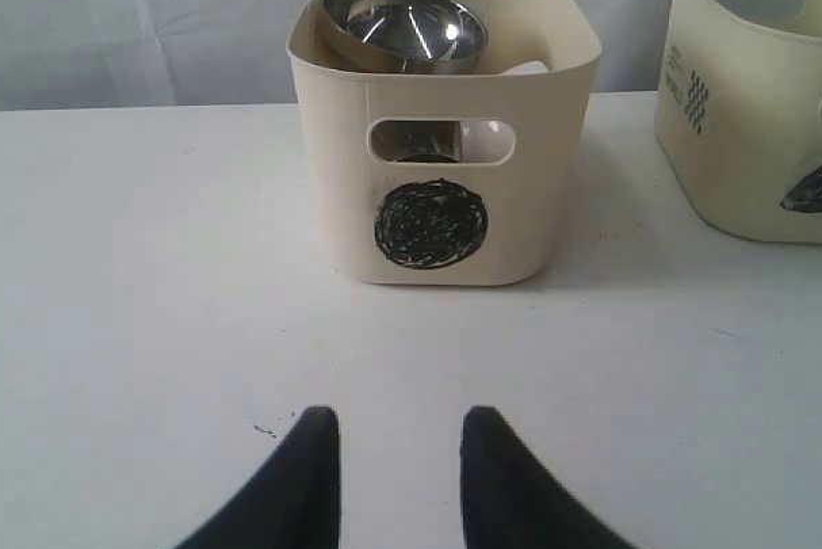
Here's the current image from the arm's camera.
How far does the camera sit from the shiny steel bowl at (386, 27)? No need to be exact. Close to 479mm.
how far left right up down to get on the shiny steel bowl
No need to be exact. Adjust 5mm left and 70mm up.
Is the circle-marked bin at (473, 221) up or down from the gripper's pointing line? Shift down.
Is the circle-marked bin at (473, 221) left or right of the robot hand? That's right.
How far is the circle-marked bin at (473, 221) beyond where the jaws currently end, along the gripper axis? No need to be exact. Close to 263mm.
